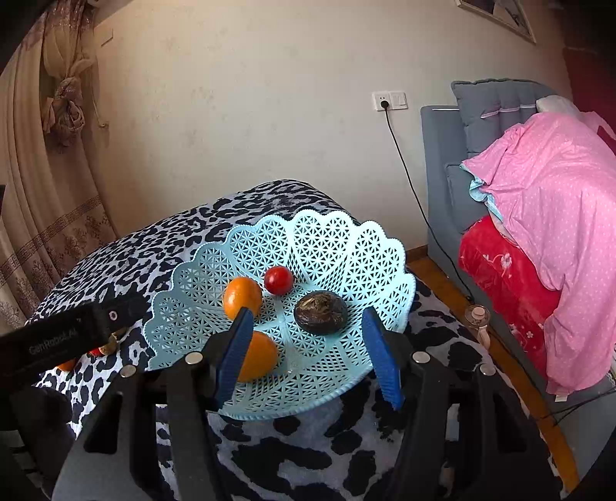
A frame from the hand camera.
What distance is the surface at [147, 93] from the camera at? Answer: Approx. 72.2 cm
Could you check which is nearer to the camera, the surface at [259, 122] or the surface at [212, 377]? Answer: The surface at [212, 377]
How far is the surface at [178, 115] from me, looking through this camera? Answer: Approx. 81.3 cm
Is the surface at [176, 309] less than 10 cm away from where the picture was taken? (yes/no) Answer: No
